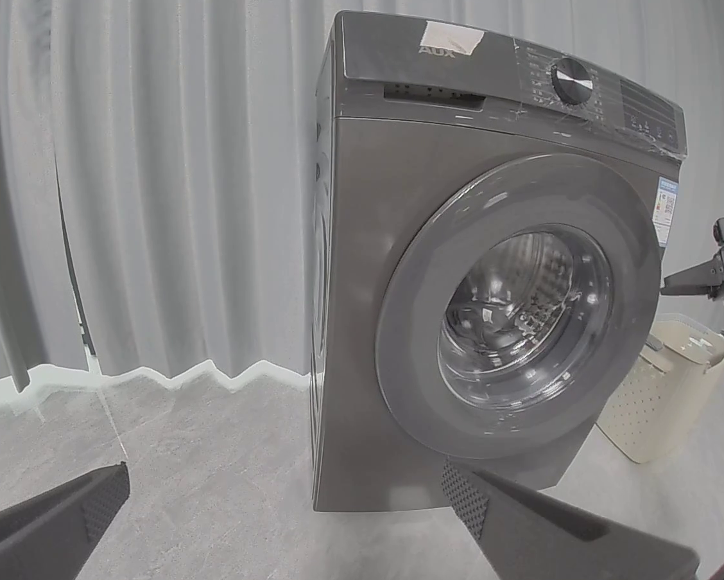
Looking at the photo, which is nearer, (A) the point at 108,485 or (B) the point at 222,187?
(A) the point at 108,485

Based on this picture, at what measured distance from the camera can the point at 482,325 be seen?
643 millimetres

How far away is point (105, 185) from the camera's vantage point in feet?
2.35

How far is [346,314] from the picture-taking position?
1.440 ft

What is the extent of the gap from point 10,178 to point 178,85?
0.56 metres

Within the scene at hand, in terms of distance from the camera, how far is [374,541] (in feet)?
1.92

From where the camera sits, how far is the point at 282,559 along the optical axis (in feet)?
1.68

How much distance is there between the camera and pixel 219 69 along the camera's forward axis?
693 millimetres

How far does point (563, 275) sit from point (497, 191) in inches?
10.65

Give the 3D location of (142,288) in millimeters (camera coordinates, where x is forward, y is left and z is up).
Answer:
(835, 634, 7)

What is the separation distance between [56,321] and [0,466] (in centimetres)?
47.6

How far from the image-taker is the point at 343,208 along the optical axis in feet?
1.27

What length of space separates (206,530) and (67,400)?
65.6cm

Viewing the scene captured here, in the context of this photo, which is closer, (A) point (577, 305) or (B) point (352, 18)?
(B) point (352, 18)

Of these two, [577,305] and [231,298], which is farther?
[231,298]

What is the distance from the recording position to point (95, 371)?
0.87m

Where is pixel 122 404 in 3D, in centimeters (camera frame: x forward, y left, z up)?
(79.2, 69.7, -34.9)
